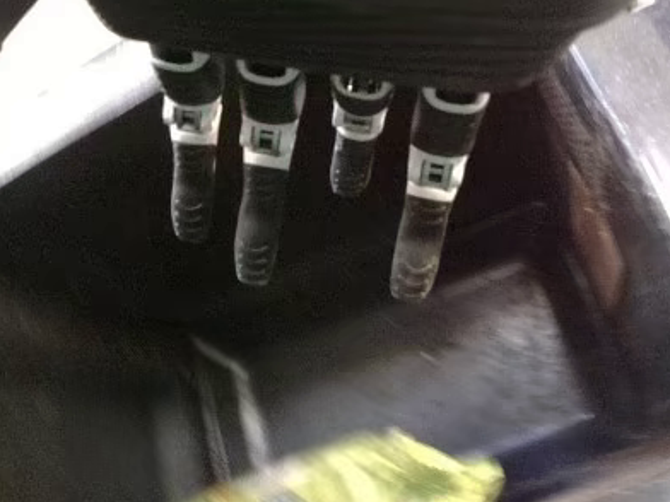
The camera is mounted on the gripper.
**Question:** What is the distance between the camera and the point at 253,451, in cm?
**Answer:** Roughly 48cm from the viewpoint.

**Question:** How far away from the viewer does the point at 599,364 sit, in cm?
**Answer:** Looks like 40cm.

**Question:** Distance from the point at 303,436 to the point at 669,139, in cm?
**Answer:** 38cm

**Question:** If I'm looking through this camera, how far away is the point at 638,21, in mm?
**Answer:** Roughly 170mm from the viewpoint.

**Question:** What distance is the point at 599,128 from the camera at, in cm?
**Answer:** It's about 19cm away.

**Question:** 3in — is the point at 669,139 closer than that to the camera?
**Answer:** no

